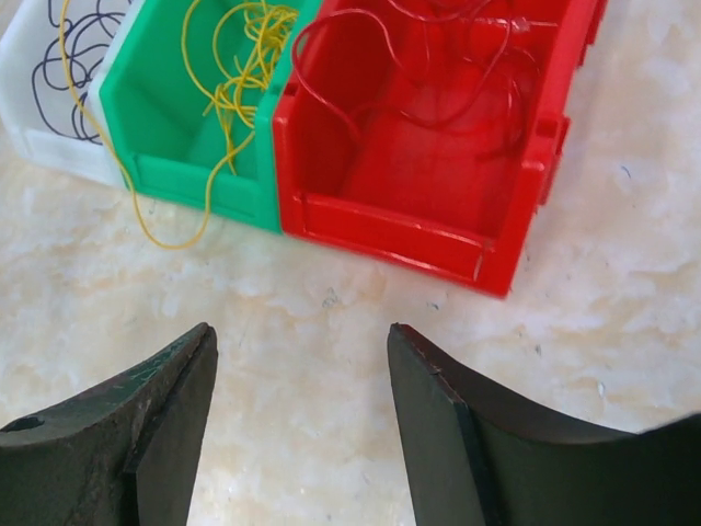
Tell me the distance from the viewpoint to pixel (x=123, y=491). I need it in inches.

Roughly 2.8 inches

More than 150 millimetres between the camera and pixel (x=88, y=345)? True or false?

True

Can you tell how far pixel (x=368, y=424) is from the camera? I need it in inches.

Roughly 9.6 inches

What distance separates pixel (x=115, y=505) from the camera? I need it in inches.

Roughly 2.7 inches

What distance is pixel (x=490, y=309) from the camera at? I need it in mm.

Roughly 245 millimetres

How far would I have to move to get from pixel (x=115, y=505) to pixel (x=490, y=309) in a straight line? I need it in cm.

Roughly 20.6 centimetres

